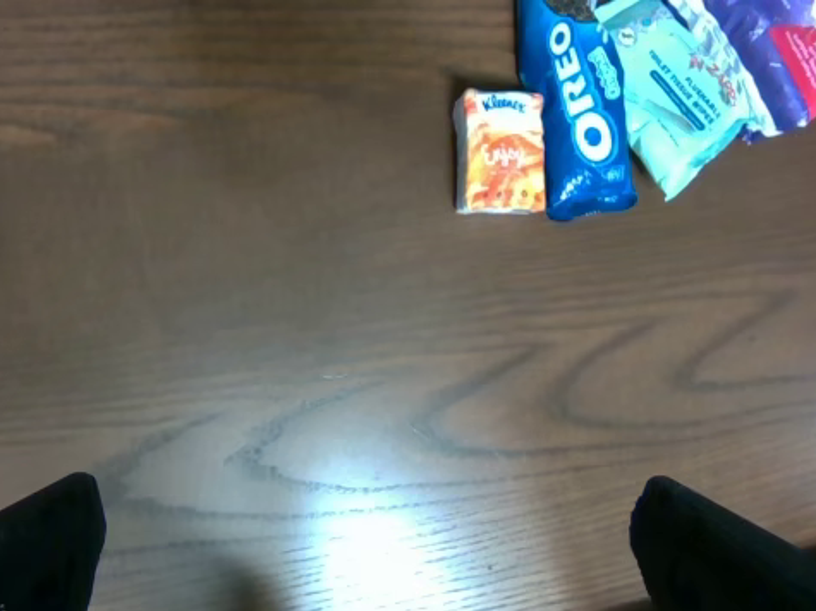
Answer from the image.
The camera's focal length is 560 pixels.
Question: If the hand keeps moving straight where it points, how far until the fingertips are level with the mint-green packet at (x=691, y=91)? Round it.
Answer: ~30 cm

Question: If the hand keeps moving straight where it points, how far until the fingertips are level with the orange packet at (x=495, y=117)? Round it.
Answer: ~28 cm

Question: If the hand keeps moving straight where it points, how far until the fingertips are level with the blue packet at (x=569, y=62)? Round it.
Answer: ~30 cm

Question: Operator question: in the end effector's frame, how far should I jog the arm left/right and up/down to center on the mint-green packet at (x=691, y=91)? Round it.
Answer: 20 cm to the right, 4 cm up

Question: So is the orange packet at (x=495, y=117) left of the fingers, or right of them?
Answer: right

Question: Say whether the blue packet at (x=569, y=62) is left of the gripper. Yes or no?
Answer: no

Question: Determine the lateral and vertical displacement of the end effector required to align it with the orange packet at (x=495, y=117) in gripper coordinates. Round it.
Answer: 8 cm to the right, 3 cm up

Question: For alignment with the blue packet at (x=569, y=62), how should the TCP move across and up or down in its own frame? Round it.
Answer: 13 cm to the right, 6 cm up

